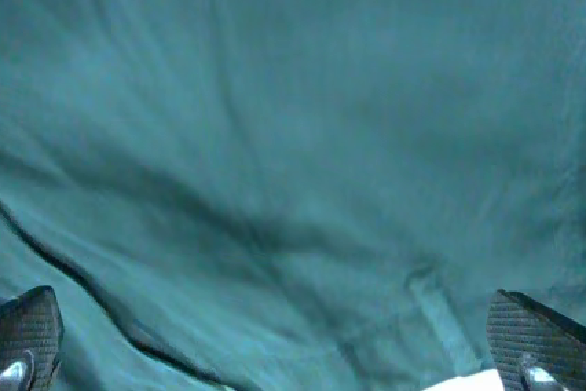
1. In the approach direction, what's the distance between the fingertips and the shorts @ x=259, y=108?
about 0.082m
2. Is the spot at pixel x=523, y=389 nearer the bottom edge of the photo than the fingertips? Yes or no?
yes
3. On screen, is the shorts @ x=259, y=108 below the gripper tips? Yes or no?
no
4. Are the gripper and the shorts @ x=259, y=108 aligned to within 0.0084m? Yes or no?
no
